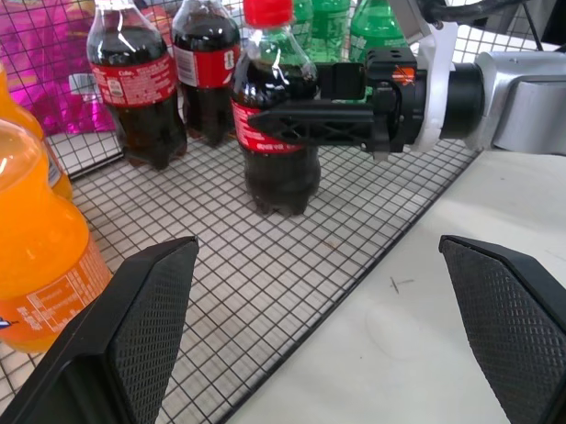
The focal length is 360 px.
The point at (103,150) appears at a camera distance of 14 inches.
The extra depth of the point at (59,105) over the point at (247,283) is 5 inches.
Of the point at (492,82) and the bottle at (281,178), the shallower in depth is the point at (492,82).
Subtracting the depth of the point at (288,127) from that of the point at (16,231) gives -3 inches.
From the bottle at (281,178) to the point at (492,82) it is 6 inches.
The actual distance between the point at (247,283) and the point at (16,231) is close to 5 inches.
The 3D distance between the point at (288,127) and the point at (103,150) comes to 9 inches.
